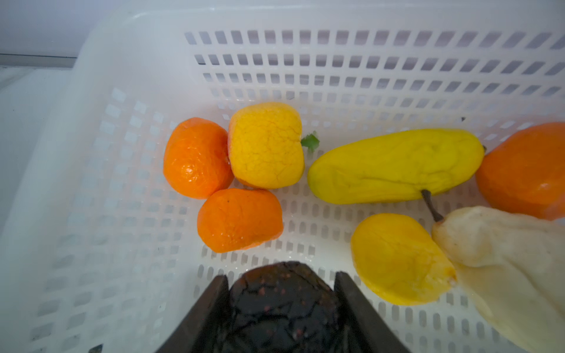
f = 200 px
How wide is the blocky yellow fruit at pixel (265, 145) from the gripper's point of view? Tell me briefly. Approximately 2.0 inches.
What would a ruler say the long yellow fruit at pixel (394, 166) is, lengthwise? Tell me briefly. Somewhere around 4.7 inches.
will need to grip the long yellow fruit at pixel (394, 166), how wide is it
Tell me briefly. 1.7 inches or so.
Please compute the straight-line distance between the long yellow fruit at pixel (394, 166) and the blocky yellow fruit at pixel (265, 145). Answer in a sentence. They're about 3.3 inches apart.
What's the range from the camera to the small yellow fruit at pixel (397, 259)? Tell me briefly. Roughly 4.5 inches from the viewpoint.
